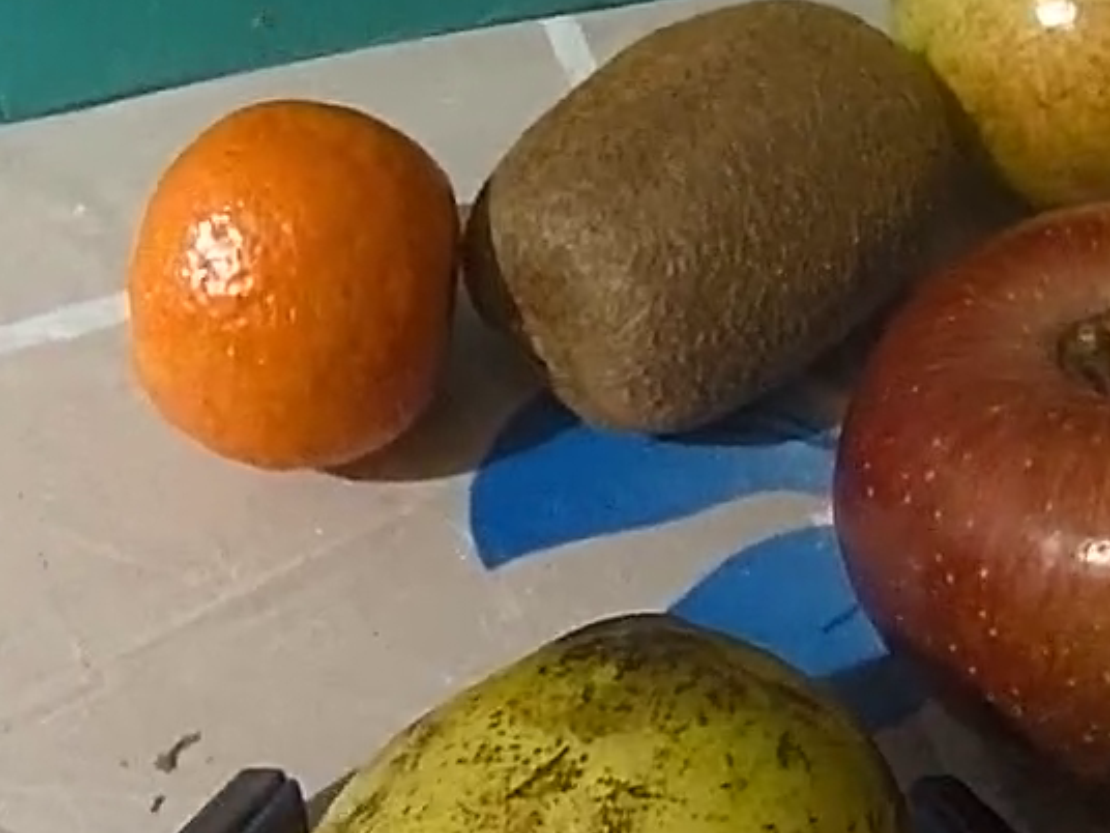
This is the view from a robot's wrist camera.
1. Which way does the orange fruit @ (295, 268) need to move, left or right, to be horizontally centred in the photo?
Right.
2. The orange fruit @ (295, 268) wider than 0.7 inches?
Yes.
